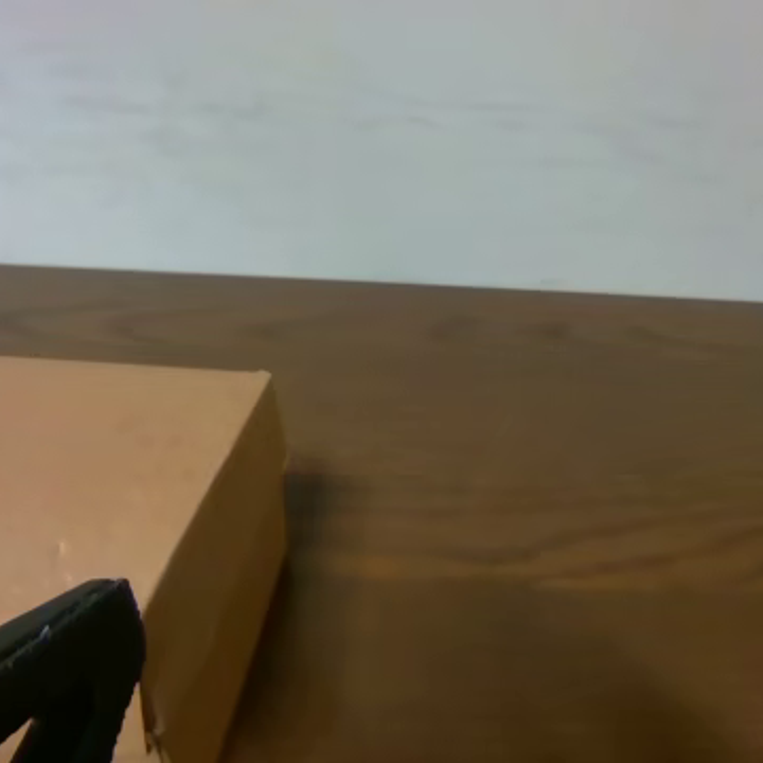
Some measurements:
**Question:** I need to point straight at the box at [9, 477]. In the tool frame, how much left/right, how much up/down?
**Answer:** Move the gripper 14.0 cm to the left and 4.3 cm down.

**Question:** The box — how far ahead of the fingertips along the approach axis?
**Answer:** I'd say 10.4 cm.

